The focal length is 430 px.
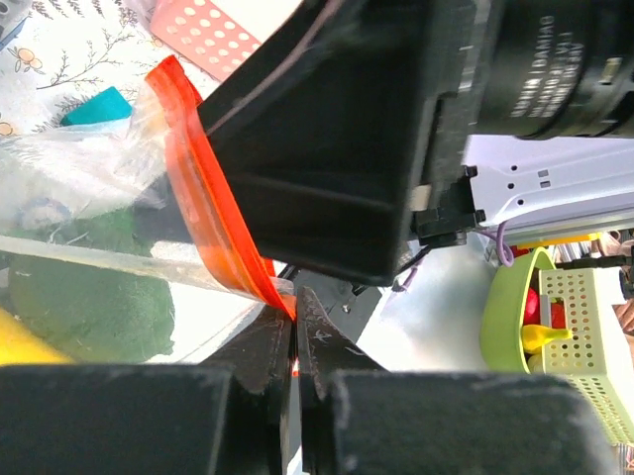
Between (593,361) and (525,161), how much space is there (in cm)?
39.4

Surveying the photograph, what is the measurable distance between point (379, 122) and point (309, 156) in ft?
0.067

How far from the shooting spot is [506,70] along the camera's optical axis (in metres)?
0.127

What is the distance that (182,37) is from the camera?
360 millimetres

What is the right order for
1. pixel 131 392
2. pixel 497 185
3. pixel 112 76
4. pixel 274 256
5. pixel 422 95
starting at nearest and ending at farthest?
pixel 131 392
pixel 422 95
pixel 274 256
pixel 112 76
pixel 497 185

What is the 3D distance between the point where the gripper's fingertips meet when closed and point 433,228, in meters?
0.347

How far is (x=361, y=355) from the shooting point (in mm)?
88

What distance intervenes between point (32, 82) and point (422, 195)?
306mm

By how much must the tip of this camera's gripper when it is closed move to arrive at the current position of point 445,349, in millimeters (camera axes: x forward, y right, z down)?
(501, 202, 150)

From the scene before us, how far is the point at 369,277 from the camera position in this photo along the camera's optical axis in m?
0.119

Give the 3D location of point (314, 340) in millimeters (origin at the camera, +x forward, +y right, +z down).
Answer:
(95, -1, 23)

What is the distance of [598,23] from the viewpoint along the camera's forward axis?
4.88 inches

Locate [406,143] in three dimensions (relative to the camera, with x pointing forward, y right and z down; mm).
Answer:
(103, 21, -22)

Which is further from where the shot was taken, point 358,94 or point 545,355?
point 545,355

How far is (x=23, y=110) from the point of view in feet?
0.957

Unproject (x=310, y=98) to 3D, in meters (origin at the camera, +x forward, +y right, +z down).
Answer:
(0.106, -0.002, -0.034)

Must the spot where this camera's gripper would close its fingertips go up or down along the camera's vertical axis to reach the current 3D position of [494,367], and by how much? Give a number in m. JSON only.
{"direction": "down", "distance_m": 0.197}

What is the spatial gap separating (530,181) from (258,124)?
0.386 meters

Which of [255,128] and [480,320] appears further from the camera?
[480,320]

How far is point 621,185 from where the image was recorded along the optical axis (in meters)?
0.399

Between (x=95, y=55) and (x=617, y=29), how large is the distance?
1.152ft

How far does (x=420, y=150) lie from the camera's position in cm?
10.5

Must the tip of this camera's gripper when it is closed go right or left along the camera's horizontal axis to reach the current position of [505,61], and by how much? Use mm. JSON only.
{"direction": "right", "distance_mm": 63}

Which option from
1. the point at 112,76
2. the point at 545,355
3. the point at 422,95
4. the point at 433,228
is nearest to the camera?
the point at 422,95

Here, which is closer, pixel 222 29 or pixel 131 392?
pixel 131 392

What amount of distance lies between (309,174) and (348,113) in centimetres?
1.9

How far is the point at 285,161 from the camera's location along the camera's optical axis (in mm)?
116
